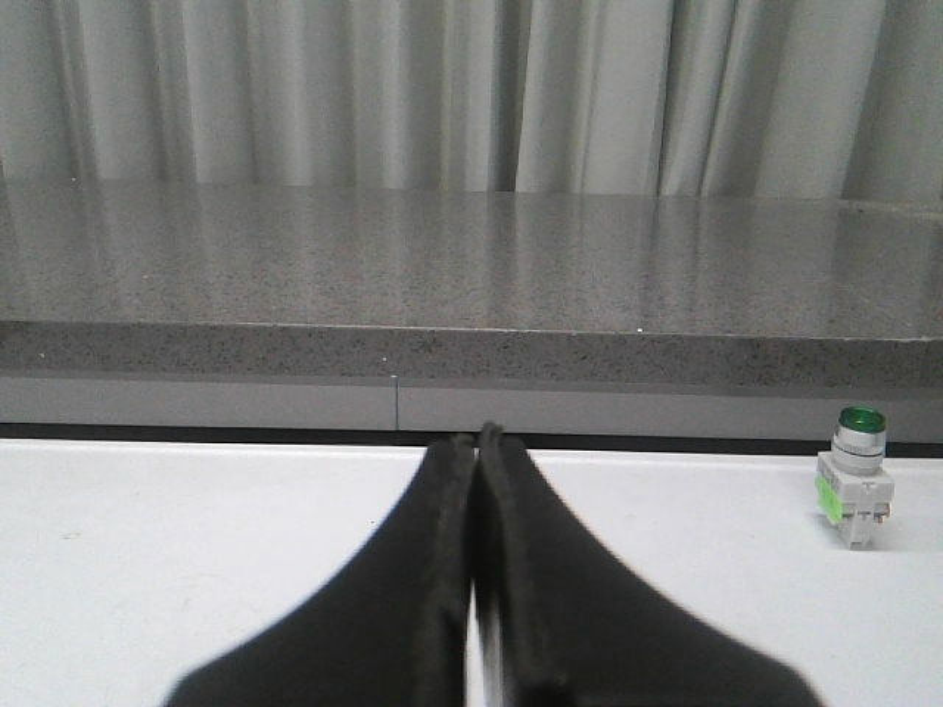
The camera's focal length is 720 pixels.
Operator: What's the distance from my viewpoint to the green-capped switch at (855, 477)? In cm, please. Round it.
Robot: 43 centimeters.
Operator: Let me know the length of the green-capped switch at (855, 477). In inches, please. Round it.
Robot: Roughly 3 inches at its longest.
